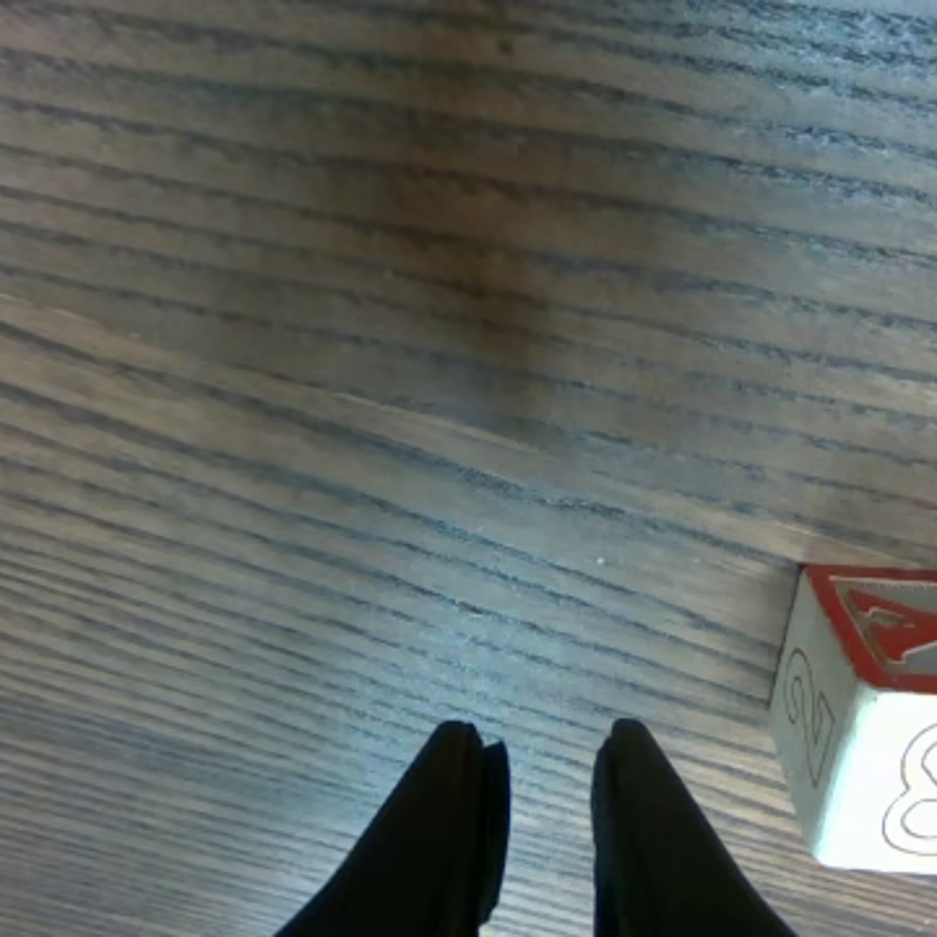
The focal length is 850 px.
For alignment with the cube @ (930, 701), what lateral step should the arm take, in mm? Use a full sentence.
The TCP must translate sideways to align with the cube @ (930, 701), by 51 mm to the right.

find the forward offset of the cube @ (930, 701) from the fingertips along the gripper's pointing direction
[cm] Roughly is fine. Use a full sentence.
In the gripper's forward direction, the gap from the tips to the cube @ (930, 701) measures 1 cm.

